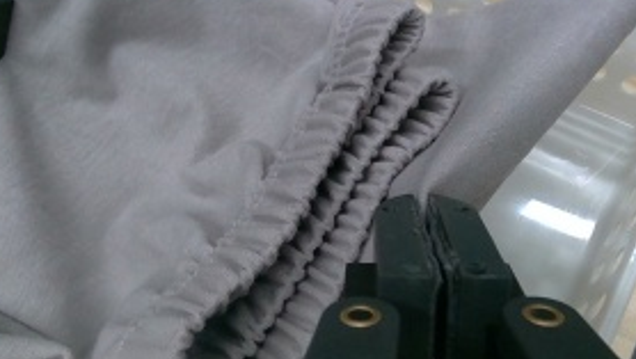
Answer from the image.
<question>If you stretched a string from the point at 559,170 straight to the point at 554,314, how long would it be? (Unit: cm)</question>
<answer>13.8</answer>
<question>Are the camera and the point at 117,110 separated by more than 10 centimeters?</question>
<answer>yes</answer>
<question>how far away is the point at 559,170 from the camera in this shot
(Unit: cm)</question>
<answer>19.1</answer>
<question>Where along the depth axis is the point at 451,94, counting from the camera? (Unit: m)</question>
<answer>0.156</answer>
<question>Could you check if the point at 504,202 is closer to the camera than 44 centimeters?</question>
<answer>yes</answer>
